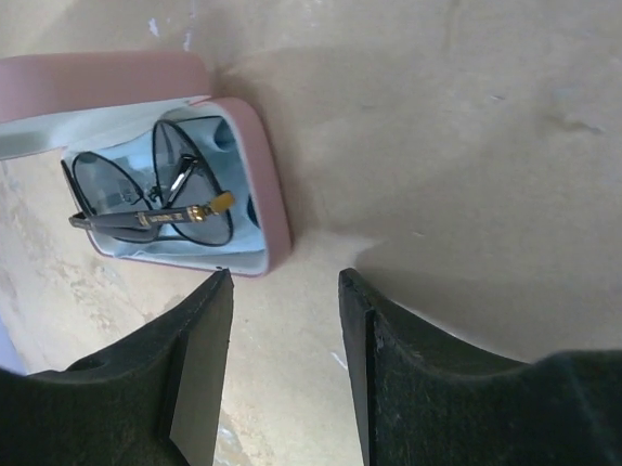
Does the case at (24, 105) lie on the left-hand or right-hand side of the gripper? left
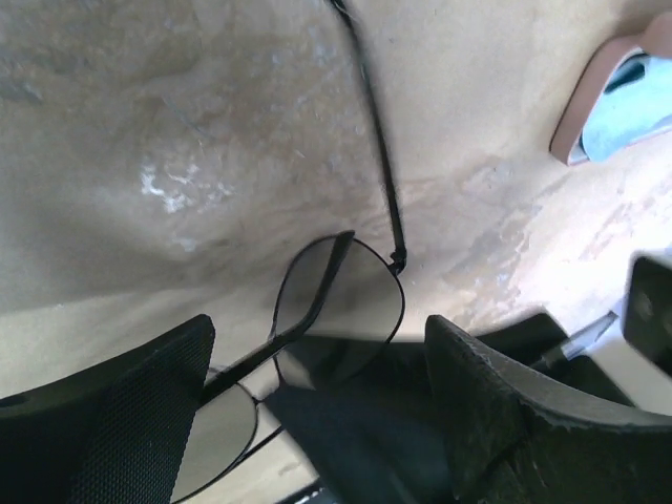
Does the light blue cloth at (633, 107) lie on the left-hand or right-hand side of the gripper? right
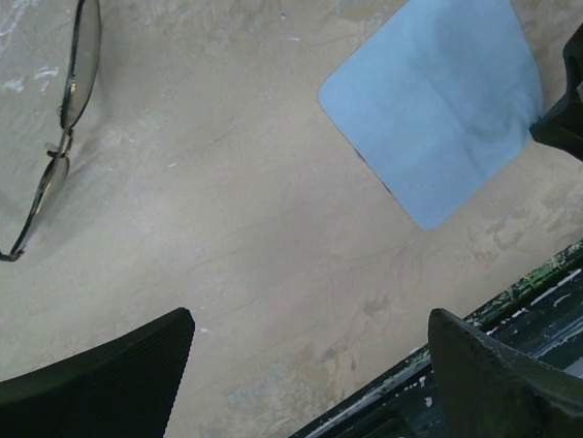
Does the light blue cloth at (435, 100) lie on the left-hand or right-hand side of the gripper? right
